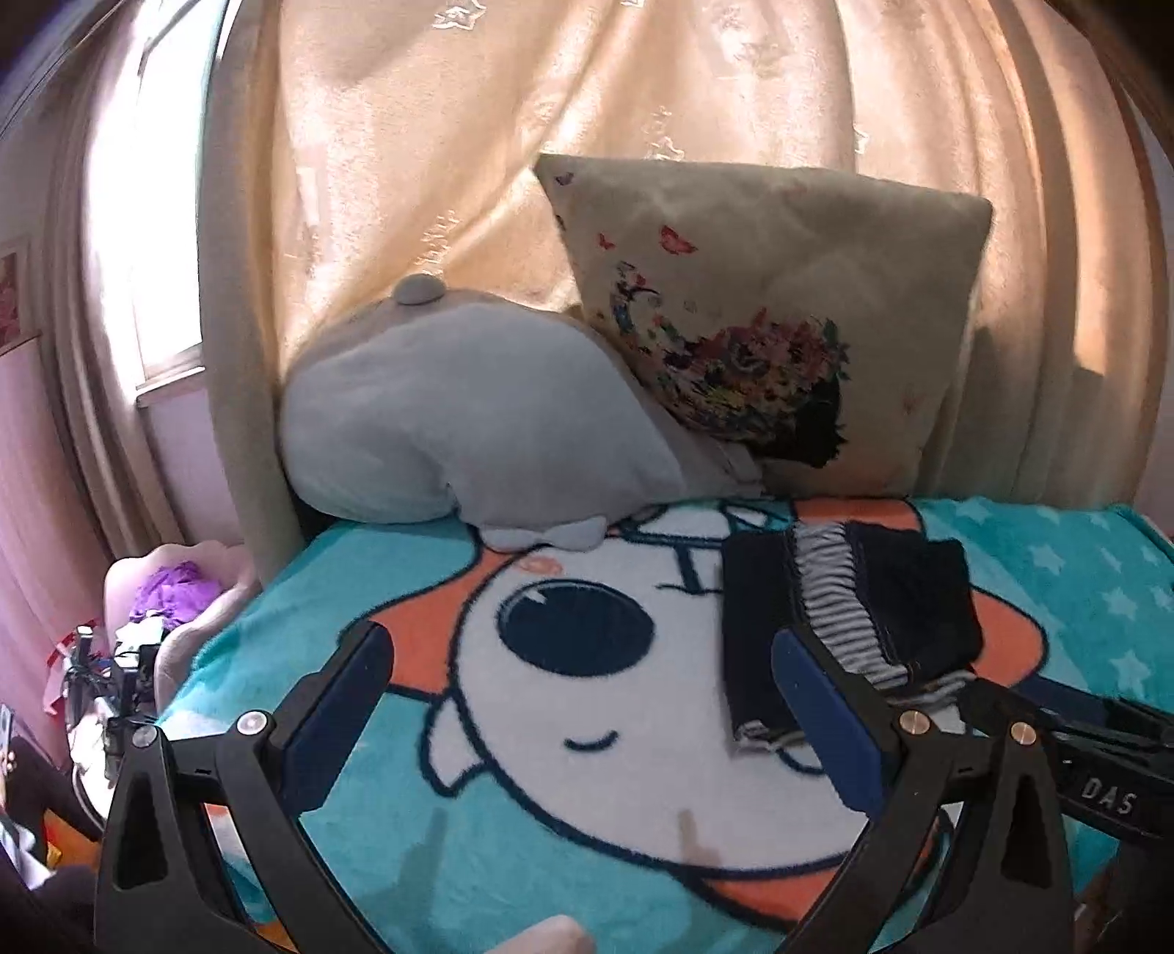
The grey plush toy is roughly 20 cm across.
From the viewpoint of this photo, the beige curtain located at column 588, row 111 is 36 cm away.
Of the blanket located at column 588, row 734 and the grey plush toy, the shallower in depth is the blanket.
